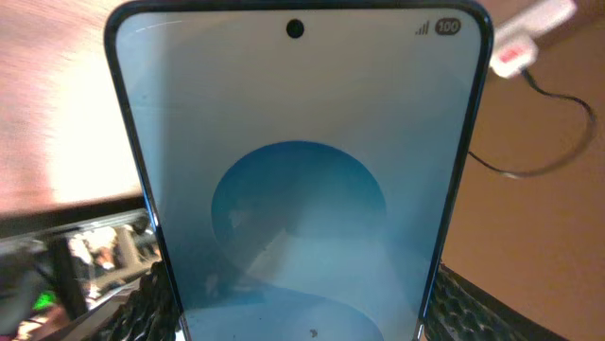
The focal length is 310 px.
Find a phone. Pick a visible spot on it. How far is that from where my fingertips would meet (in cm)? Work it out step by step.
Where the fingertips would meet: at (299, 279), depth ≈ 9.5 cm
Phone: at (299, 103), depth ≈ 6.4 cm
Ahead = object depth − fingertip depth = 6.4 − 9.5 = -3.1 cm
Right of the fingertips ≈ 0.0 cm
Down from the fingertips ≈ -4.8 cm
Total distance = √(ahead² + right² + down²) = √((-3.1)² + 0.0² + (-4.8)²) = 5.7 cm
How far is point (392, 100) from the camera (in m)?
0.064
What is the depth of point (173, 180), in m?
0.072
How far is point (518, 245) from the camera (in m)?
0.751
